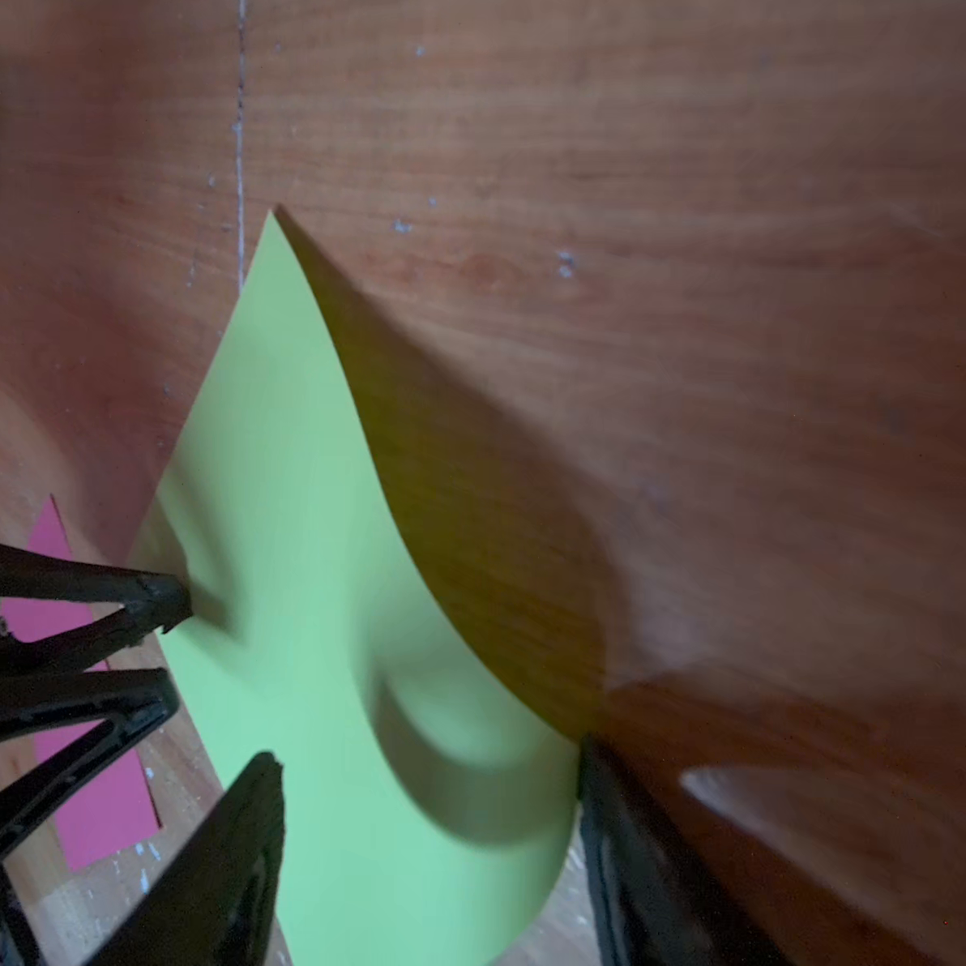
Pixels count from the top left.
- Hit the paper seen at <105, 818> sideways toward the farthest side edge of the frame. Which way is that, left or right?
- Right.
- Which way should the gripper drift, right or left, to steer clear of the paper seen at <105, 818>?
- Right.
